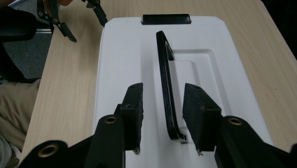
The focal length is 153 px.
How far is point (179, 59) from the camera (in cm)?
19.3
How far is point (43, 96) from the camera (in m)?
0.309
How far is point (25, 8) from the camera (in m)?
1.206
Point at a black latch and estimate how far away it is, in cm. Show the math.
Location: (166, 19)
Endpoints: (142, 19), (189, 18)
Size in the image = √((189 - 142)² + (19 - 18)²) = 47 px
Physical size ≈ 6.8 cm
Distance from the camera = focal length · physical size / size in the image = 153 · 6.8 / 47 = 22.1 cm
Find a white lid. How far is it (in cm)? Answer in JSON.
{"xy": [129, 63], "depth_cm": 18.2}
